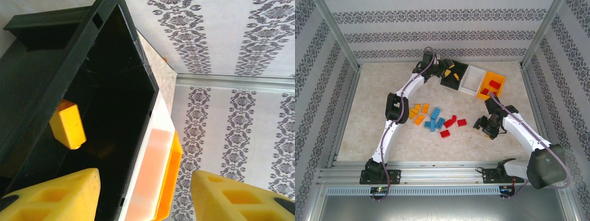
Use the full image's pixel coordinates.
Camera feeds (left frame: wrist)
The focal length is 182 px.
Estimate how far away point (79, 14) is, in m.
0.104
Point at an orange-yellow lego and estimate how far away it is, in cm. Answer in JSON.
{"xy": [68, 125], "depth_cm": 14.6}
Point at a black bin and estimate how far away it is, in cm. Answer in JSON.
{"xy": [110, 91], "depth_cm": 20.9}
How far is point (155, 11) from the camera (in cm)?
26.6
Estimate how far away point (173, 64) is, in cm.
51.9
